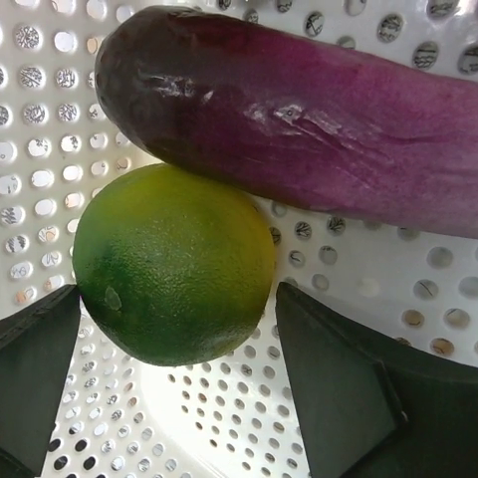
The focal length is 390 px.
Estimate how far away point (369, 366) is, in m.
0.075
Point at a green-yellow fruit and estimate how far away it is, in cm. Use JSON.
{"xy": [173, 256], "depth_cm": 11.5}
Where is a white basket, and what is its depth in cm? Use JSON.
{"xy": [5, 64], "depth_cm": 11.7}
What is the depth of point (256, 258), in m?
0.124
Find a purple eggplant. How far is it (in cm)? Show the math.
Pixel: (311, 124)
Endpoints: (283, 203), (325, 44)
Apparent span = sqrt((325 - 283)**2 + (203 - 44)**2) = 164 px
True span ~ 3.8 cm
Distance from the camera = focal length * true span / apparent span = 390 * 3.8 / 164 = 9.0 cm
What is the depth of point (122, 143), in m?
0.155
